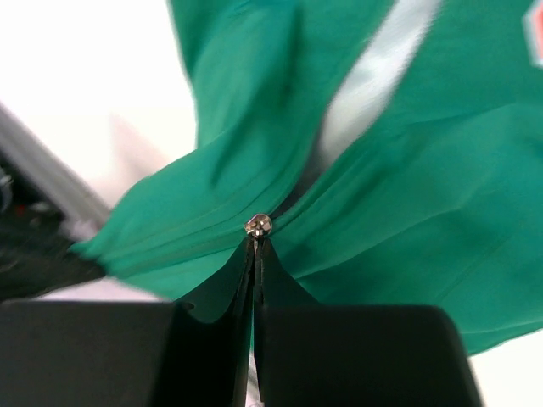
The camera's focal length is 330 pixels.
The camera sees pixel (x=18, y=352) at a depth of 30 millimetres.
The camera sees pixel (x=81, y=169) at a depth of 370 millimetres.
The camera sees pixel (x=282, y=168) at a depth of 246 millimetres.
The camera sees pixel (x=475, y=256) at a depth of 209 millimetres.
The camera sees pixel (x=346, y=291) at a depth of 247 millimetres.
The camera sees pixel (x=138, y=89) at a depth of 309 millimetres.
